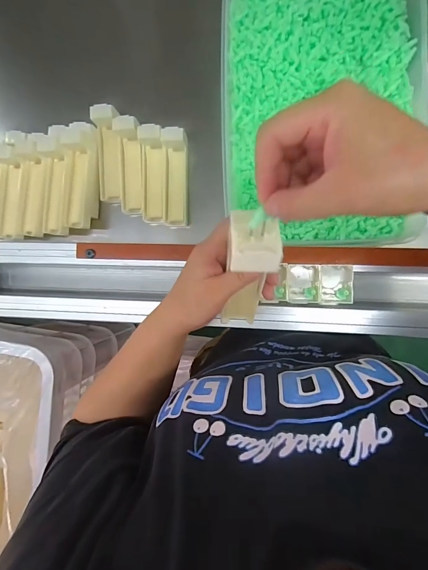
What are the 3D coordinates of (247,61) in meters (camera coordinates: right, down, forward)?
(0.045, -0.297, 0.417)

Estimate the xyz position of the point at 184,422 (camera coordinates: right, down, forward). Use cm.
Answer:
(-2.2, 10.6, 24.3)

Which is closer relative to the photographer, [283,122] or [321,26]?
[283,122]

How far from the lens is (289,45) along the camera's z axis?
41.1 centimetres

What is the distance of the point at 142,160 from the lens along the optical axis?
20.07 inches

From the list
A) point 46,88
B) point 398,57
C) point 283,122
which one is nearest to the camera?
point 283,122

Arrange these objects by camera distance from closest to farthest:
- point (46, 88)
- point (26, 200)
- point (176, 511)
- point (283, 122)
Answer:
point (283, 122) < point (176, 511) < point (26, 200) < point (46, 88)

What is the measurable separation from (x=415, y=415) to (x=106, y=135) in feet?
1.78

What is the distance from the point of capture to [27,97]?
5.409 feet

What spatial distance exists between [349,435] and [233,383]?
96mm

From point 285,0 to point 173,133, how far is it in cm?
21.7

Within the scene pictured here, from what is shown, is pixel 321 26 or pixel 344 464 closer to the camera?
pixel 344 464

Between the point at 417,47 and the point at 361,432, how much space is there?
0.45m

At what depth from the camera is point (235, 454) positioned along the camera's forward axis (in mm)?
218

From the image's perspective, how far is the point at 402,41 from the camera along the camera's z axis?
39.4 cm

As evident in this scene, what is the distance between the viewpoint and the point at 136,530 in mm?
183

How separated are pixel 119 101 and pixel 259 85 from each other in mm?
1970

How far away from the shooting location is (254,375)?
11.00 inches

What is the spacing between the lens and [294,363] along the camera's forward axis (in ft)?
1.01

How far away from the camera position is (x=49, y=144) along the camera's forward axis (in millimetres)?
483

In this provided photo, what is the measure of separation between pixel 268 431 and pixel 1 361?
0.37 meters

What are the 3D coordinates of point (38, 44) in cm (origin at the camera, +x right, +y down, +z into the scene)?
(-89.1, -122.3, 159.7)

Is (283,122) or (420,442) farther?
(420,442)
